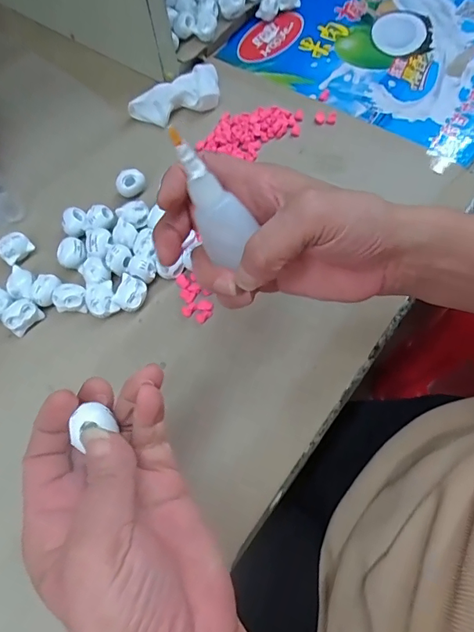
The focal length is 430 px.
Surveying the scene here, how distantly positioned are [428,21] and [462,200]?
9.32 inches

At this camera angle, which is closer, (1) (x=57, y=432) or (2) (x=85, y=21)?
(1) (x=57, y=432)

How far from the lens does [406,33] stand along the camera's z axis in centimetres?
46.5

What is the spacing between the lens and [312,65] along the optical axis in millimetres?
451

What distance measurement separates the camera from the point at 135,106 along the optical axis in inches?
16.43

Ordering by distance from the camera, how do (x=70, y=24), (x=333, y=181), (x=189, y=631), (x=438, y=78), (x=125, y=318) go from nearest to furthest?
(x=189, y=631) < (x=125, y=318) < (x=333, y=181) < (x=438, y=78) < (x=70, y=24)

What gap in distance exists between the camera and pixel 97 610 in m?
0.156

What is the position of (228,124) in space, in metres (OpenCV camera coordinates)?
(-0.008, -0.183, 0.411)

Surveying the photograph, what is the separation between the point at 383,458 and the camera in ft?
1.154

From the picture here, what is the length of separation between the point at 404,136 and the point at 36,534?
416 millimetres

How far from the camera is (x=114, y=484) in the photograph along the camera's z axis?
0.619 feet

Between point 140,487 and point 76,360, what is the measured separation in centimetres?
13.7

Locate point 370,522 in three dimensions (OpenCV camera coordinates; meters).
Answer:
(0.095, 0.146, 0.305)

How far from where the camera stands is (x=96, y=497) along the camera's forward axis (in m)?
0.183

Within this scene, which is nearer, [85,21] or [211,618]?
[211,618]

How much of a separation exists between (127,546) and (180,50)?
1.559 feet

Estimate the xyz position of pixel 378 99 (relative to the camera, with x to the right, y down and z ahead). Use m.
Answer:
(0.139, -0.213, 0.422)

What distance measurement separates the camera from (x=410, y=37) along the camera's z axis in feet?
1.527

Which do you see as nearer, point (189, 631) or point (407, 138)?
point (189, 631)

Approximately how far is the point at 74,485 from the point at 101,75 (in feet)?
1.516

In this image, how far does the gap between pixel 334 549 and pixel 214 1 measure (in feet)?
1.759

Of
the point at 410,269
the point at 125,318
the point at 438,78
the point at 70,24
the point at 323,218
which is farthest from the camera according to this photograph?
the point at 70,24

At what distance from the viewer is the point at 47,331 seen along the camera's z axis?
1.082 feet
